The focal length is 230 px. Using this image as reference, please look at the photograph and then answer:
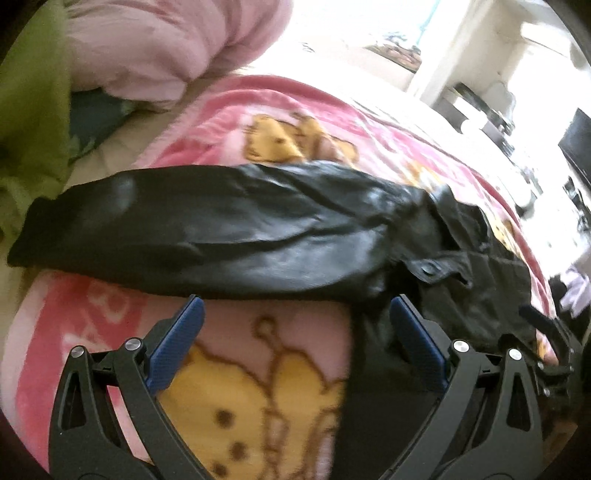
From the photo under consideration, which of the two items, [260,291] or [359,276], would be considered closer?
[260,291]

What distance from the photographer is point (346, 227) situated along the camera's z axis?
0.22m

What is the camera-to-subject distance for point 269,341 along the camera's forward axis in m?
0.16

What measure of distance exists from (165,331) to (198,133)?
293 mm

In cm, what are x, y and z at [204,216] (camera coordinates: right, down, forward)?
(-7.8, -1.6, 18.6)

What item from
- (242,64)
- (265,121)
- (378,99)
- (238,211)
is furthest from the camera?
(378,99)

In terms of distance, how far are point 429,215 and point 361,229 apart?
0.543 ft

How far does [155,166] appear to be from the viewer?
0.23 meters

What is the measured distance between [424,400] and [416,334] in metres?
0.13

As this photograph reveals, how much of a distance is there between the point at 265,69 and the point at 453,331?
32.39 inches

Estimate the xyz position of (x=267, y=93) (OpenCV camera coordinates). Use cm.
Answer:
(-5.8, -29.9, 41.3)

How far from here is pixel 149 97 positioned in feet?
0.93

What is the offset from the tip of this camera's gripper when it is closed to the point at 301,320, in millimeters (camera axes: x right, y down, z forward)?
(6, 34, 45)

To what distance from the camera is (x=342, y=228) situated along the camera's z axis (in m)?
0.21

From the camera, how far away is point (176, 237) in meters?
0.16

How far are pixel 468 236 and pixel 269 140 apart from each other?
1.173 feet

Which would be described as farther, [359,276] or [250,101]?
[250,101]

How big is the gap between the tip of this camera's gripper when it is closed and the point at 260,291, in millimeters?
36

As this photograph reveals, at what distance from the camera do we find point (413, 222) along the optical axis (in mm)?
272

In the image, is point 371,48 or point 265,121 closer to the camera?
point 265,121

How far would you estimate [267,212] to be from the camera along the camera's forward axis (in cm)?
20.6

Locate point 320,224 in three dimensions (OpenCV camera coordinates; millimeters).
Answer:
(24, -10, 211)

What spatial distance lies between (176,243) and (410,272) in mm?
214

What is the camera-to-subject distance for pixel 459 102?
66.39 inches

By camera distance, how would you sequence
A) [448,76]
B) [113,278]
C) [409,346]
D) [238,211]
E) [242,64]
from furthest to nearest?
[448,76] > [242,64] > [238,211] > [113,278] > [409,346]

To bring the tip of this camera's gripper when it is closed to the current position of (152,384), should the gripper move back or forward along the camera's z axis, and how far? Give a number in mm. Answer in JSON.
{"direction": "back", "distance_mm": 78}

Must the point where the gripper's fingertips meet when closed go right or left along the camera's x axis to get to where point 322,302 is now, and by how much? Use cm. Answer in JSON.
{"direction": "right", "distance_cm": 2.4}
